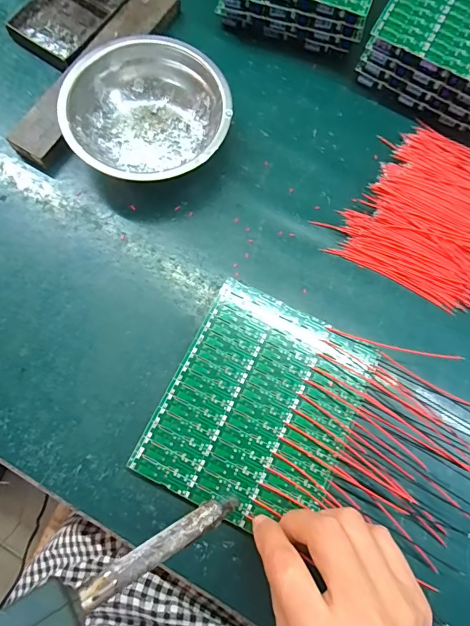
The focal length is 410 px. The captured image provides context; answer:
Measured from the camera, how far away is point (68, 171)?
341mm

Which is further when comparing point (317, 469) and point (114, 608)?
point (114, 608)

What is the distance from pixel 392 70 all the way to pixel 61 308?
33.4 centimetres

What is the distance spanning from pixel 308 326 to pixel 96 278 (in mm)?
166

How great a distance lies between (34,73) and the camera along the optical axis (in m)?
0.360

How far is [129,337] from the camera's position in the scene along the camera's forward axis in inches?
12.01

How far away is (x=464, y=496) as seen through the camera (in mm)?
282

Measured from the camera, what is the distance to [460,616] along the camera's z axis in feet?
0.869

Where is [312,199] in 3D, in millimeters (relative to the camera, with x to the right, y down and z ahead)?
(65, -95, 342)

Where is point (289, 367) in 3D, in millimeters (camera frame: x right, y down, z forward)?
(39, 39, 292)

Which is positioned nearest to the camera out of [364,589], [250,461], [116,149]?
[364,589]

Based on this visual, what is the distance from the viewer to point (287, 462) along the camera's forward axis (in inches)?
10.81

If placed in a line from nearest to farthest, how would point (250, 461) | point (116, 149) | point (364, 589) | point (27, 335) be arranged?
1. point (364, 589)
2. point (250, 461)
3. point (27, 335)
4. point (116, 149)

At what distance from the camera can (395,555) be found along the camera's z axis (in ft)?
0.732

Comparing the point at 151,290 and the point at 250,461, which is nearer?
the point at 250,461

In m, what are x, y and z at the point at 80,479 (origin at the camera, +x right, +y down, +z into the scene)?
(-0.105, 0.114, 0.278)

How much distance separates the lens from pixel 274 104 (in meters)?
0.362

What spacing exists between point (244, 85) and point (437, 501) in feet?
1.209

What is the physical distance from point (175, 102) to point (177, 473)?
0.994 ft

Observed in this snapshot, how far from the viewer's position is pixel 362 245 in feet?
1.071

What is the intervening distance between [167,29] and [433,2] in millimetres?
228

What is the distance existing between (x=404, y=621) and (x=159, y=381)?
197mm

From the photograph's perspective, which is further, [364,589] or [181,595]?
[181,595]
